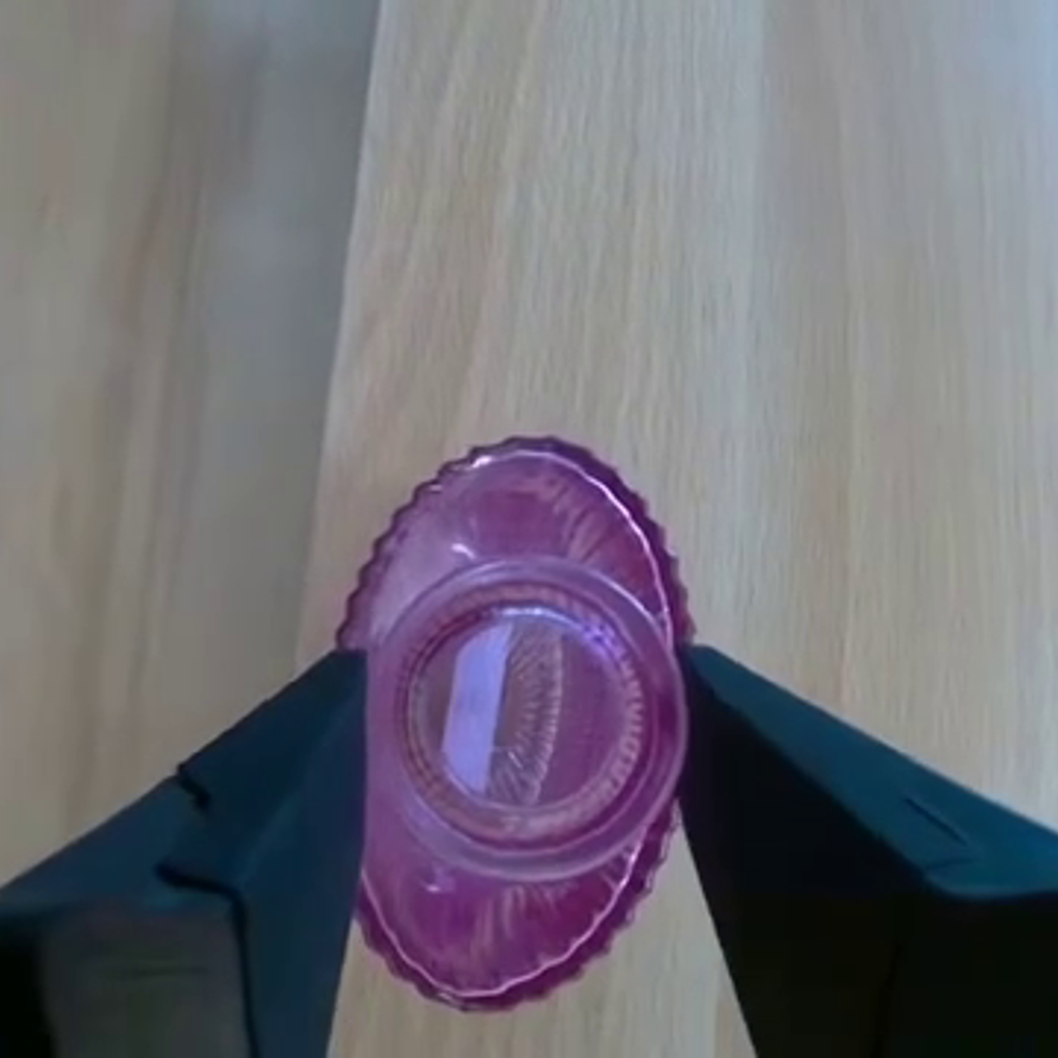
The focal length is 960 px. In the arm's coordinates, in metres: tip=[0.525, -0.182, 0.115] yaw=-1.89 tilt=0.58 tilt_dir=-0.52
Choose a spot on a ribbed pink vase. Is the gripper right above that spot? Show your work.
Ribbed pink vase: pixel (515, 618)
Spot straight below the gripper: (518, 691)
Error right in the image ≈ -0.001 m
Error up in the image ≈ 0.008 m
Image right, in the arm's axes = (cos(yaw), sin(yaw)) = (cos(-1.89), sin(-1.89)) = (-0.314, -0.949)
Image up, in the arm's axes = (-sin(yaw), cos(yaw)) = (0.949, -0.314)
Move = error right × image right + error up × image up = -0.001 × (-0.314, -0.949) + 0.008 × (0.949, -0.314) = (0.008, -0.002) m
Target = tip + move = (0.525, -0.182) + (0.008, -0.002) = (0.533, -0.184) m
Length of the move = √(0.008² + (-0.002)²) = 0.008 m
Lined up (within 0.02 m)? 0.008 < 0.02, so yes
